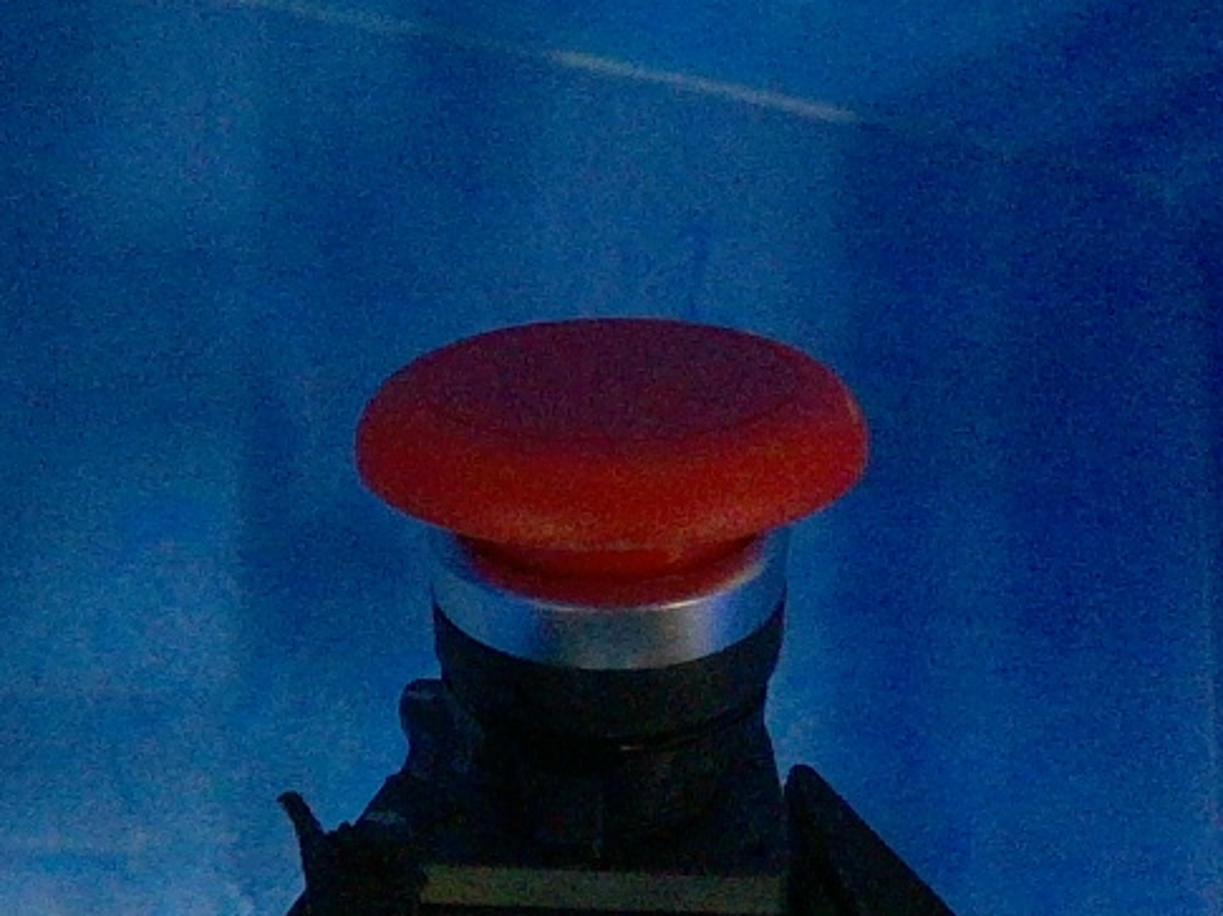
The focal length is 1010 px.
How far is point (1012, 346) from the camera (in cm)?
22.4
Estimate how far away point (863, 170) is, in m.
0.218
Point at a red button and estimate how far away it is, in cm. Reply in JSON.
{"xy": [581, 447], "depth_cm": 7.0}
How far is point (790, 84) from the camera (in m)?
0.210
